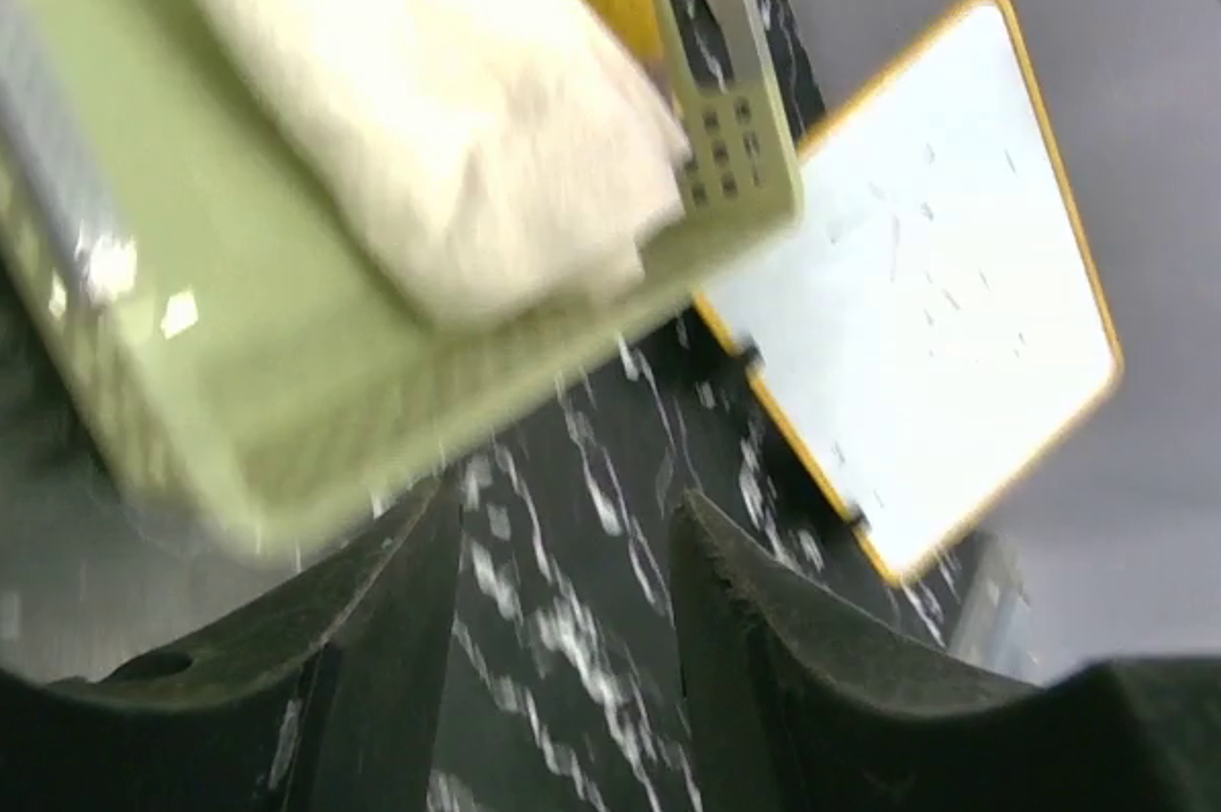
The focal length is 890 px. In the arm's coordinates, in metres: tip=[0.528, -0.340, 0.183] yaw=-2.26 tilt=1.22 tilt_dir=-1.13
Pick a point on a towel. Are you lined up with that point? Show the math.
Towel: pixel (474, 117)
Spot straight below the gripper: (162, 495)
Gap right in the picture: about 0.067 m
Gap up in the picture: about 0.119 m
Picture right, in the arm's axes = (cos(yaw), sin(yaw)) = (cos(-2.26), sin(-2.26)) = (-0.636, -0.772)
Picture up, in the arm's axes = (-sin(yaw), cos(yaw)) = (0.772, -0.636)
Move = gap right * picture right + gap up * picture up = 0.067 * (-0.636, -0.772) + 0.119 * (0.772, -0.636) = (0.049, -0.127) m
Target = tip + move = (0.528, -0.340) + (0.049, -0.127) = (0.577, -0.467) m
Length of the move = sqrt(0.049^2 + (-0.127)^2) = 0.136 m
Lined up (within 0.02 m)? 0.136 >= 0.02, so no
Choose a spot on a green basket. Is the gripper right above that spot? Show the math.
Green basket: pixel (276, 398)
Spot straight below the gripper: (162, 495)
Gap right in the picture: about 0.035 m
Gap up in the picture: about 0.030 m
Picture right, in the arm's axes = (cos(yaw), sin(yaw)) = (cos(-2.26), sin(-2.26)) = (-0.636, -0.772)
Picture up, in the arm's axes = (-sin(yaw), cos(yaw)) = (0.772, -0.636)
Move = gap right * picture right + gap up * picture up = 0.035 * (-0.636, -0.772) + 0.030 * (0.772, -0.636) = (0.001, -0.046) m
Target = tip + move = (0.528, -0.340) + (0.001, -0.046) = (0.529, -0.386) m
Length of the move = sqrt(0.001^2 + (-0.046)^2) = 0.046 m
Lined up (within 0.02 m)? 0.046 >= 0.02, so no
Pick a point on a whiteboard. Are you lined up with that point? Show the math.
Whiteboard: pixel (919, 313)
Spot straight below the gripper: (162, 495)
Gap right in the picture: about 0.364 m
Gap up in the picture: about 0.101 m
Picture right, in the arm's axes = (cos(yaw), sin(yaw)) = (cos(-2.26), sin(-2.26)) = (-0.636, -0.772)
Picture up, in the arm's axes = (-sin(yaw), cos(yaw)) = (0.772, -0.636)
Move = gap right * picture right + gap up * picture up = 0.364 * (-0.636, -0.772) + 0.101 * (0.772, -0.636) = (-0.154, -0.345) m
Target = tip + move = (0.528, -0.340) + (-0.154, -0.345) = (0.374, -0.685) m
Length of the move = sqrt((-0.154)^2 + (-0.345)^2) = 0.378 m
Lined up (within 0.02 m)? 0.378 >= 0.02, so no
